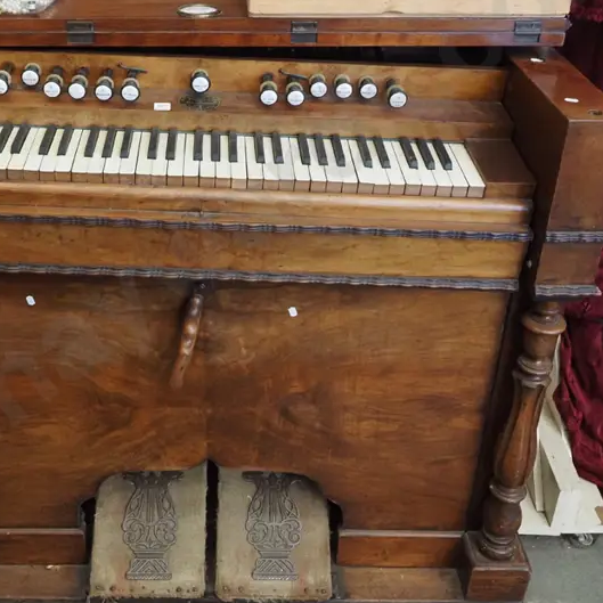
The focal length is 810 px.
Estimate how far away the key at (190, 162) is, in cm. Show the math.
Endpoints: (193, 131), (189, 185)
True span ≈ 8.4 cm
Span in the image = √((193 - 189)² + (185 - 131)²) = 54 px
Depth = focal length · true span / span in the image = 810 · 8.4 / 54 = 126.0 cm
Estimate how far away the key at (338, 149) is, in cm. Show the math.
Endpoints: (334, 134), (342, 167)
True span ≈ 5.3 cm
Span in the image = √((342 - 334)² + (167 - 134)²) = 34 px
Depth = focal length · true span / span in the image = 810 · 5.3 / 34 = 126.3 cm
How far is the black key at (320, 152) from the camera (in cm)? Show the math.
Endpoints: (317, 134), (323, 166)
True span ≈ 5.2 cm
Span in the image = √((323 - 317)² + (166 - 134)²) = 33 px
Depth = focal length · true span / span in the image = 810 · 5.2 / 33 = 127.6 cm
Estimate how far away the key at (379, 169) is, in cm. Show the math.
Endpoints: (375, 138), (382, 193)
True span ≈ 8.7 cm
Span in the image = √((382 - 375)² + (193 - 138)²) = 55 px
Depth = focal length · true span / span in the image = 810 · 8.7 / 55 = 128.1 cm
